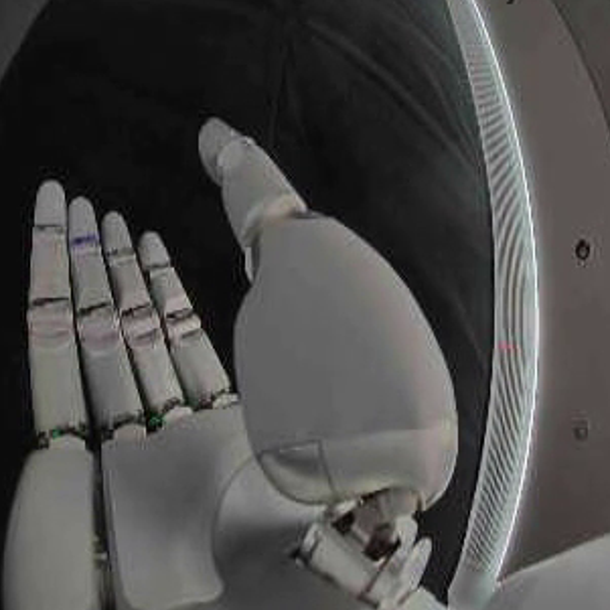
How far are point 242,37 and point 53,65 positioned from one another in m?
0.527

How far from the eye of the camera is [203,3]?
0.551 meters

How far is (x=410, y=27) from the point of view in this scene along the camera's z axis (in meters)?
1.140

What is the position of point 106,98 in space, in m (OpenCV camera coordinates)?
(-0.435, -0.369, 0.425)

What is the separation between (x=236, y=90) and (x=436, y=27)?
5.433ft

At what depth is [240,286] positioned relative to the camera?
58.1 centimetres

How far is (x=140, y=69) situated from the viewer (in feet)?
1.528

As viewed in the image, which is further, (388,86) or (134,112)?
(388,86)

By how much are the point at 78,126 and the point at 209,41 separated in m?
0.403

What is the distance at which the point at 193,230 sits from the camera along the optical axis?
1.753 feet

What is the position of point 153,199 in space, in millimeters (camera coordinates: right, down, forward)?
(-313, -172, 489)

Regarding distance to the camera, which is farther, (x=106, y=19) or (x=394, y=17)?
(x=394, y=17)

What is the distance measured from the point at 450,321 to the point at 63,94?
1346 mm

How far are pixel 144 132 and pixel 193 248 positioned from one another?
24.5cm

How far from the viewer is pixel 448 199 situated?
107.6 centimetres

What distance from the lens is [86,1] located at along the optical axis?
366mm

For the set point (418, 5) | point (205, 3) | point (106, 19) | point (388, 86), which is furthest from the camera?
point (418, 5)

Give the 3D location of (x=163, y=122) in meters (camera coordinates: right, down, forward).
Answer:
(-0.312, -0.330, 0.499)

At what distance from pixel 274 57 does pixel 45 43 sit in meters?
0.647

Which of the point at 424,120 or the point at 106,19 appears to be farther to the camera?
the point at 424,120

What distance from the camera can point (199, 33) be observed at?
0.545 meters

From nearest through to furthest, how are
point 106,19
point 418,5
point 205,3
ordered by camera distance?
point 106,19 < point 205,3 < point 418,5

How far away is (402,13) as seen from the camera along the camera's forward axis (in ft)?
3.686
